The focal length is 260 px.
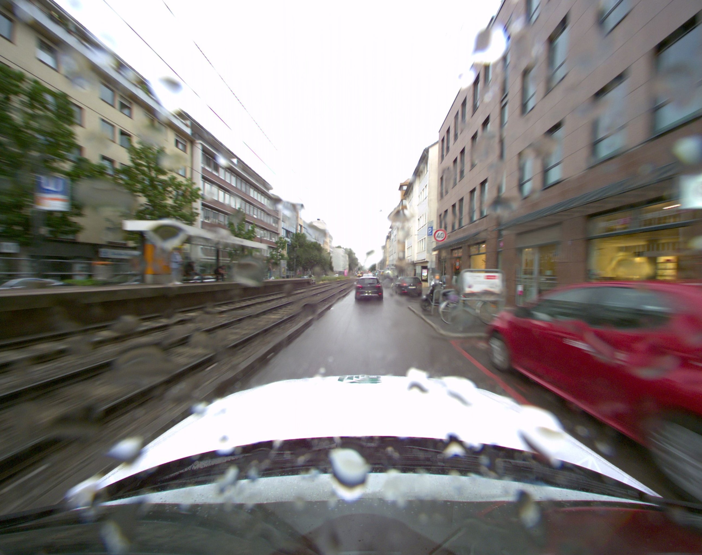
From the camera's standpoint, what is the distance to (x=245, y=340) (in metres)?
6.24

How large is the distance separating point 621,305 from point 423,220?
96.0 feet

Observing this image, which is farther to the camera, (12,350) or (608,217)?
(608,217)

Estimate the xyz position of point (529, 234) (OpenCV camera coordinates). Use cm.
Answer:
(674, -158, 1018)

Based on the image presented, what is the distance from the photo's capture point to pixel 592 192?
277 inches

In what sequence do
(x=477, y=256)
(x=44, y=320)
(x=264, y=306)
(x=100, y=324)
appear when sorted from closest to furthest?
(x=44, y=320), (x=100, y=324), (x=264, y=306), (x=477, y=256)

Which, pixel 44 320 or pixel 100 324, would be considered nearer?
pixel 44 320

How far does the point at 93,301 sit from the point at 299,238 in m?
54.7

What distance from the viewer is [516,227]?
419 inches

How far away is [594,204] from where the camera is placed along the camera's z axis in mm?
7220

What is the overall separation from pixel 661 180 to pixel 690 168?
2.02 feet

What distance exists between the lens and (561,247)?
840cm

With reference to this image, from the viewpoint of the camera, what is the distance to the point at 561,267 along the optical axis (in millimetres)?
8357

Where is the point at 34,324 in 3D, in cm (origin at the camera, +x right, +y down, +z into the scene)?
(-848, 127, 692)

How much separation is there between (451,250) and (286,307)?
43.7 ft

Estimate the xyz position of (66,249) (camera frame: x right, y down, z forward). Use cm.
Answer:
(-1980, -180, 1797)

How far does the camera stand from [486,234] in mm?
13901

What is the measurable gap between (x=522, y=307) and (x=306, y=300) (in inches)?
545

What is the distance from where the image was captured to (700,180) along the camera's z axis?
4.49m

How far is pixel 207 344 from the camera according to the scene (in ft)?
20.6

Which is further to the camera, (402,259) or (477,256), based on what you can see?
(402,259)

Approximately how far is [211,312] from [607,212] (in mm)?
13945

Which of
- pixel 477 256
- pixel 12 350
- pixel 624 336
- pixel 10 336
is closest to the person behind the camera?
pixel 624 336
